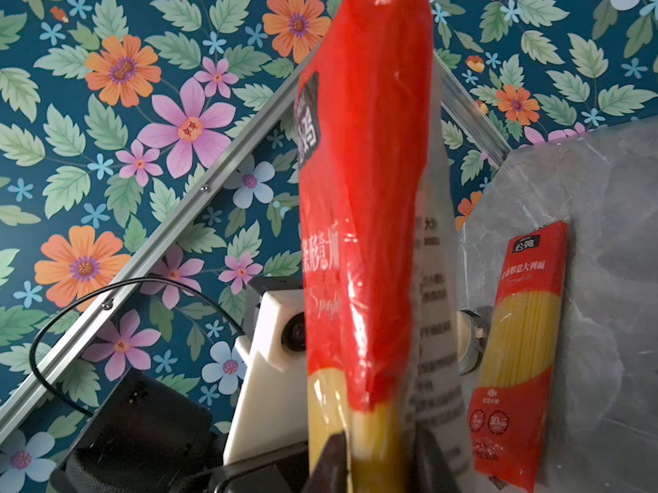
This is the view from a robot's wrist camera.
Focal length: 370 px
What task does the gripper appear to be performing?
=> Picking up or moving a package of spaghetti
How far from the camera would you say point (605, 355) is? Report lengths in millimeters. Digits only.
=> 314
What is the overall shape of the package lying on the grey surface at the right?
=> Long, flat and roughly rectangular
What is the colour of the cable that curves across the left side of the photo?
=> Black
